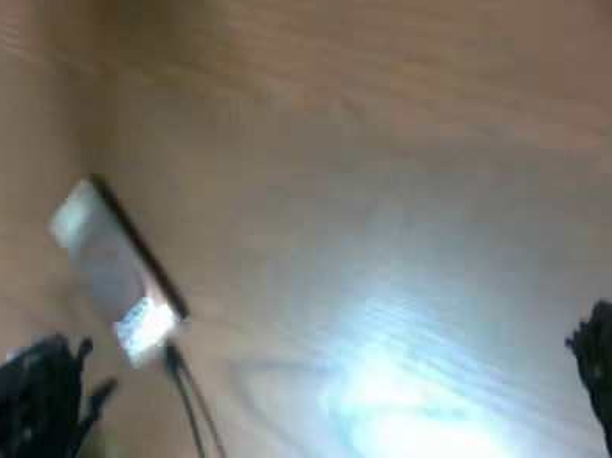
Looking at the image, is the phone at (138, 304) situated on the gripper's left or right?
left
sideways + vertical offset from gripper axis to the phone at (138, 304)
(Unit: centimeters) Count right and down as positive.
-16, 23
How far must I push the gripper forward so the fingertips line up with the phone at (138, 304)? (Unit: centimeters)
30
